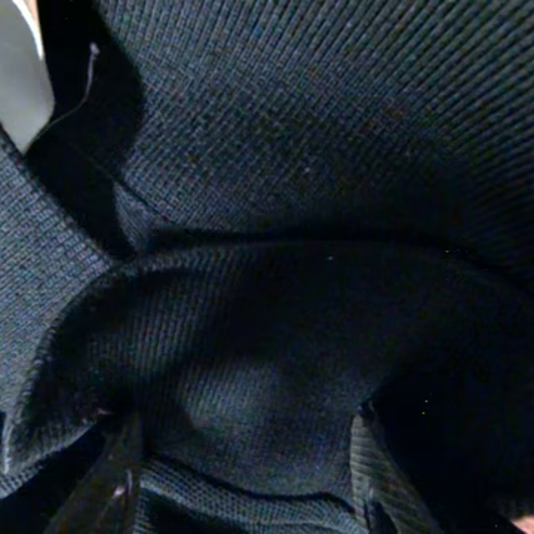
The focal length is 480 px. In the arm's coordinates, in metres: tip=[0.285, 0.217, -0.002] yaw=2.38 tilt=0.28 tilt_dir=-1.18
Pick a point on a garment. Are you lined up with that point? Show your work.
Garment: at (367, 200)
Spot straight below the gripper: (254, 428)
Error right in the picture ≈ 0.019 m
Error up in the picture ≈ 0.047 m
Picture right, in the arm's axes = (cos(yaw), sin(yaw)) = (cos(2.38), sin(2.38)) = (-0.724, 0.690)
Picture up, in the arm's axes = (-sin(yaw), cos(yaw)) = (-0.690, -0.724)
Move = error right × picture right + error up × picture up = 0.019 × (-0.724, 0.690) + 0.047 × (-0.690, -0.724) = (-0.046, -0.021) m
Target = tip + move = (0.285, 0.217) + (-0.046, -0.021) = (0.239, 0.196) m
Distance to move = √((-0.046)² + (-0.021)²) = 0.051 m
Lined up (within 0.02 m)? 0.051 ≥ 0.02, so no
